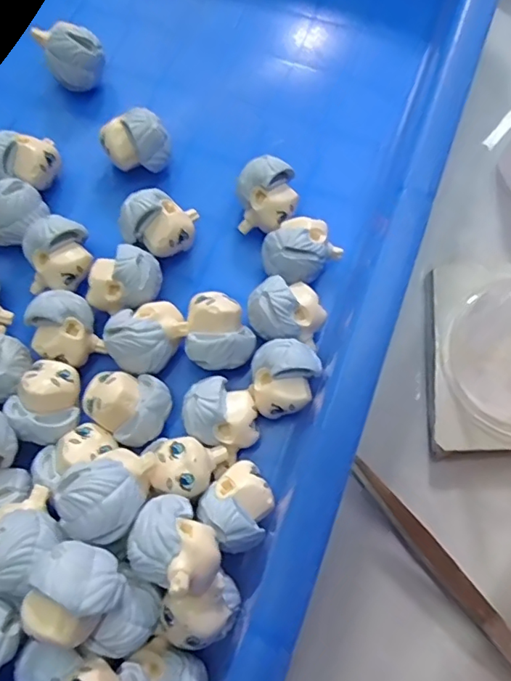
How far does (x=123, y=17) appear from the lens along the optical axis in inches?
9.79

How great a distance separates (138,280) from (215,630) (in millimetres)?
115

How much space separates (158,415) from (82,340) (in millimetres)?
40

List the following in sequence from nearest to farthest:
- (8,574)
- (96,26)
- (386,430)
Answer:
(8,574)
(386,430)
(96,26)

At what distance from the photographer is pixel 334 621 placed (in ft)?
0.576

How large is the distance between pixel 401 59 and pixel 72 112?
0.147m

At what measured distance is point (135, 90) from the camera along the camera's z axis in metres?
0.236

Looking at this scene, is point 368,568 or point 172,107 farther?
point 172,107

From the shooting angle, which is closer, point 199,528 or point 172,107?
point 199,528

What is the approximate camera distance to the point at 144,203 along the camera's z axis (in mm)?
194

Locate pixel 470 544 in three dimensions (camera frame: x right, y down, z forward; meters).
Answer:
(0.074, 0.071, 0.183)

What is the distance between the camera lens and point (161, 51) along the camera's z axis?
0.242 meters

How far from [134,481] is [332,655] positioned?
0.087 metres

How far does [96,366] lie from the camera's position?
19.4 cm

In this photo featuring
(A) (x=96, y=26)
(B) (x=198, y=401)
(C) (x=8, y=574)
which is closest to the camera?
(C) (x=8, y=574)

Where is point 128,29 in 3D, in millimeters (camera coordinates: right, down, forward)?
(-59, -144, 247)

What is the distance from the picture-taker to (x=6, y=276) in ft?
0.689

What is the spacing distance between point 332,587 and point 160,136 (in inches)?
6.97

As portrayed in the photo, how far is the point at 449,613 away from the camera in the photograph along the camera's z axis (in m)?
0.178

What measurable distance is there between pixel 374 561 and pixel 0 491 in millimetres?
126

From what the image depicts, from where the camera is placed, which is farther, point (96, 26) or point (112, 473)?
point (96, 26)

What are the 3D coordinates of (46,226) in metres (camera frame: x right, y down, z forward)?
(-0.075, -0.041, 0.190)

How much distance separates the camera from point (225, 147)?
0.744 feet
